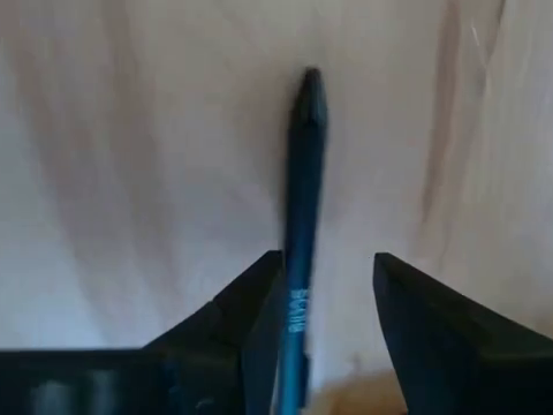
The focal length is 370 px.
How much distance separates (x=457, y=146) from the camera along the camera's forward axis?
12.0cm

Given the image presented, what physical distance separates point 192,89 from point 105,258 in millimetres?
57

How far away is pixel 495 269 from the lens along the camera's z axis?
0.515ft

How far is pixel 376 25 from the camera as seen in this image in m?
0.10

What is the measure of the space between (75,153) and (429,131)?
101 mm

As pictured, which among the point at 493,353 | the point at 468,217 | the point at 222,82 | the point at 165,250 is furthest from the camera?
the point at 468,217

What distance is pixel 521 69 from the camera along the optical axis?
111 mm

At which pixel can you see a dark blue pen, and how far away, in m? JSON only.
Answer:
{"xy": [304, 173], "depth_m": 0.106}

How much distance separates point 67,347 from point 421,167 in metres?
0.13

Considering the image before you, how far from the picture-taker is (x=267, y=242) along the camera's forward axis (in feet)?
0.40

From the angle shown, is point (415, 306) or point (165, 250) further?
point (165, 250)

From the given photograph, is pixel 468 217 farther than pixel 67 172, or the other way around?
pixel 468 217

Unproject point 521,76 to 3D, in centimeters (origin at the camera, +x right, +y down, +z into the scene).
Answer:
(7.7, -4.1, 11.2)

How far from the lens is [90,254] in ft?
0.36

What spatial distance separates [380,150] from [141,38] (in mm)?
72

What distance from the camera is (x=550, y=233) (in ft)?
0.50

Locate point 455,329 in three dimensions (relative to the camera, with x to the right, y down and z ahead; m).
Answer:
(0.030, 0.020, 0.060)

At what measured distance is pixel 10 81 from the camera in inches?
3.34
